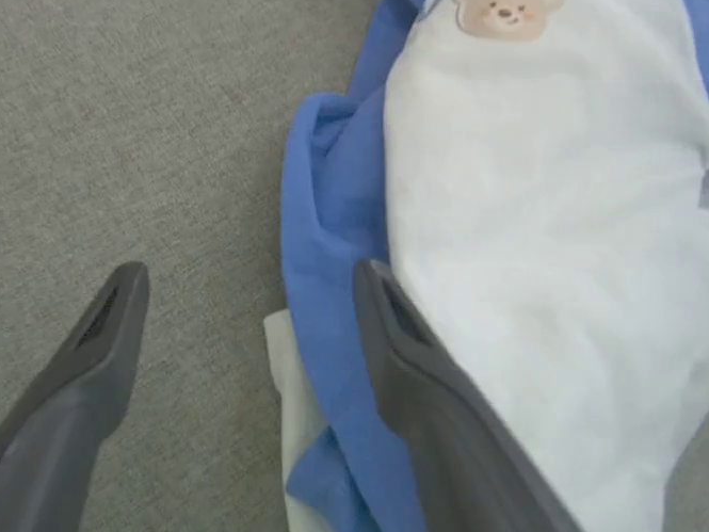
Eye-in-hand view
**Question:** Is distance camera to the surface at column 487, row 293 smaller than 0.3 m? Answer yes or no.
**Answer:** Yes

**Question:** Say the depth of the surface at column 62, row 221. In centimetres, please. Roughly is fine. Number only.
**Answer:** 15

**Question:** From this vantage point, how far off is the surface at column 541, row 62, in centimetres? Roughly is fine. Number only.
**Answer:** 16

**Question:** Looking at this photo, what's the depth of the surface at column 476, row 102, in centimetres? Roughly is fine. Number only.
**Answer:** 16

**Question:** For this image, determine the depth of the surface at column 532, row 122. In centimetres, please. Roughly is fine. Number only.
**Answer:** 16

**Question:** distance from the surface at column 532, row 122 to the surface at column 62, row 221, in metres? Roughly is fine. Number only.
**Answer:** 0.14

